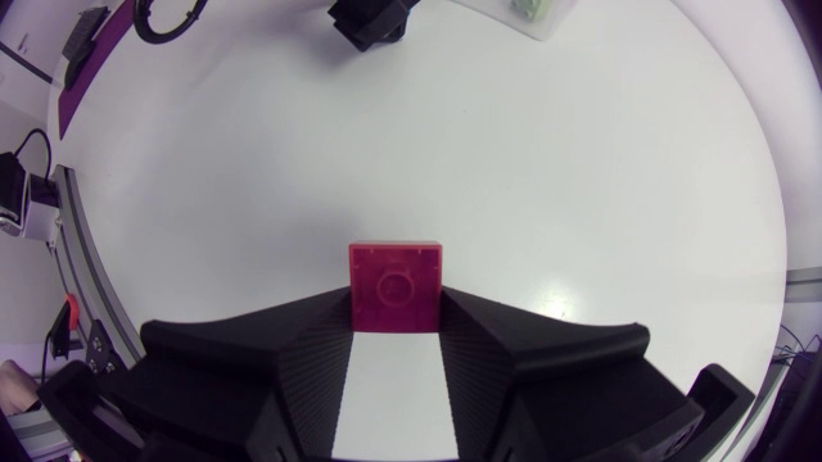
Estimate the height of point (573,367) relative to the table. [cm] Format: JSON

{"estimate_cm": 14.6}

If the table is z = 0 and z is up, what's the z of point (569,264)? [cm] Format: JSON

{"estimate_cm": 0.0}

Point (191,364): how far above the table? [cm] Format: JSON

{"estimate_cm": 14.9}

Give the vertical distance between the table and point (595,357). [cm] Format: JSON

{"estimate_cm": 14.7}

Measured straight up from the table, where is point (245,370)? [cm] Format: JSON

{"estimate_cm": 14.9}

